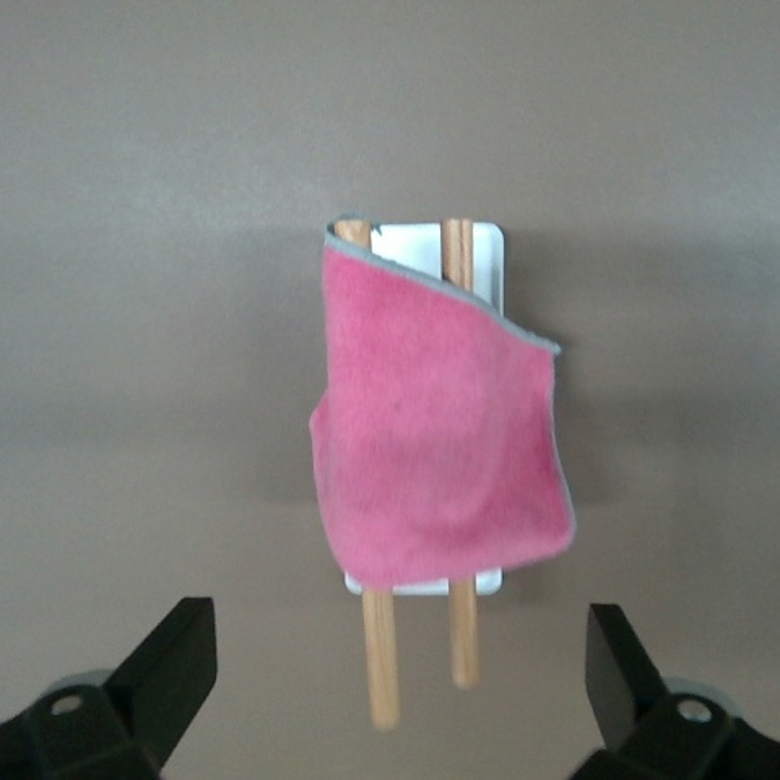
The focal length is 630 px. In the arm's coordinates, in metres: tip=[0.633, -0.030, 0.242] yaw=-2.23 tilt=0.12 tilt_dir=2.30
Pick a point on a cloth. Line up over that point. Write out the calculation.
Cloth: pixel (437, 439)
Going straight down, the gripper lands at: (425, 480)
Gap right in the picture ≈ 0.006 m
Gap up in the picture ≈ 0.017 m
Picture right, in the arm's axes = (cos(yaw), sin(yaw)) = (cos(-2.23), sin(-2.23)) = (-0.612, -0.790)
Picture up, in the arm's axes = (-sin(yaw), cos(yaw)) = (0.790, -0.612)
Move = gap right × picture right + gap up × picture up = 0.006 × (-0.612, -0.790) + 0.017 × (0.790, -0.612) = (0.010, -0.015) m
New position = tip + move = (0.633, -0.030) + (0.010, -0.015) = (0.643, -0.045) m
Distance to move = √(0.010² + (-0.015)²) = 0.018 m
Already lined up (within 0.02 m)? 0.018 < 0.02, so yes
